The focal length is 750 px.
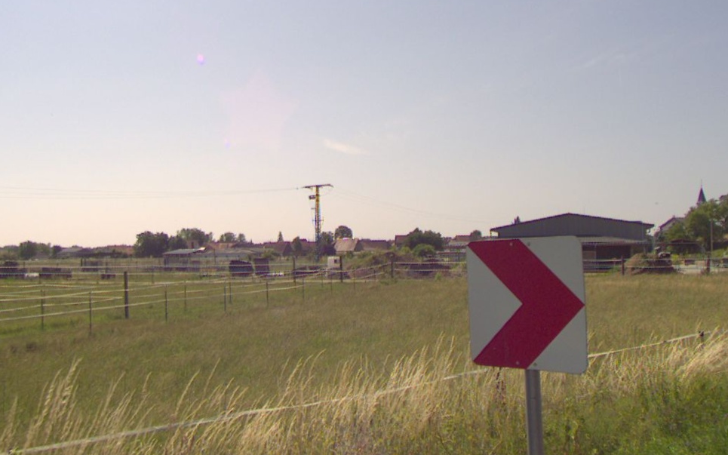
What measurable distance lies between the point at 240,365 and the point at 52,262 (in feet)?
204

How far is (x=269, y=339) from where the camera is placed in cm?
2243

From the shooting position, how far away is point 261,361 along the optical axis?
17162 mm

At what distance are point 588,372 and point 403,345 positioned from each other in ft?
17.3

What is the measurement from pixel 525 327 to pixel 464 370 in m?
11.2

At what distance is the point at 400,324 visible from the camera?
26.5 meters

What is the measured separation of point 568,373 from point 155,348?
11.0 m

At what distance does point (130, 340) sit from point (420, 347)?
28.5 feet

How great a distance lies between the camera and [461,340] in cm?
2187

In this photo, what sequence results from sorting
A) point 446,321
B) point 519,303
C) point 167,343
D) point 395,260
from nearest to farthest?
point 167,343 → point 446,321 → point 519,303 → point 395,260

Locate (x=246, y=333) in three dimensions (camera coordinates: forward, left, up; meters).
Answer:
(23.50, 3.75, -3.23)

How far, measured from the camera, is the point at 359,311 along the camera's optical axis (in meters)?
33.6

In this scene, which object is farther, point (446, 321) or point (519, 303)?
point (519, 303)

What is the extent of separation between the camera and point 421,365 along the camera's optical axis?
51.6 feet

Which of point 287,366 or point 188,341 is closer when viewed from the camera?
point 287,366

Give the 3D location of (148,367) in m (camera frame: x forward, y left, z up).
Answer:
(17.61, 5.21, -3.26)

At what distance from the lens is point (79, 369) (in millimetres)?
17357

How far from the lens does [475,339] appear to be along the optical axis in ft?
72.3

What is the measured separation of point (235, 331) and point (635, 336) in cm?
1200

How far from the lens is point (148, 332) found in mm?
25437

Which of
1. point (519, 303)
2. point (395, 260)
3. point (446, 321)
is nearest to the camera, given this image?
point (446, 321)

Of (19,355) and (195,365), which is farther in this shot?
(19,355)

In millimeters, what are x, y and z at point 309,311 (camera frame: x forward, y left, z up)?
(32225, 2367, -3470)
